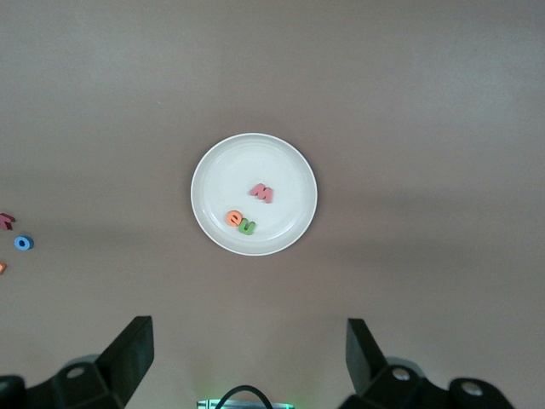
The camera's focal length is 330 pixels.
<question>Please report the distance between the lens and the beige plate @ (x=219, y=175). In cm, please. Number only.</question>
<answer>52.6</answer>
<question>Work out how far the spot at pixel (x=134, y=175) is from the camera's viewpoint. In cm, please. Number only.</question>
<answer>53.2</answer>
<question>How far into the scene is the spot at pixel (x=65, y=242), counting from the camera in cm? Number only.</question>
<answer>56.3</answer>
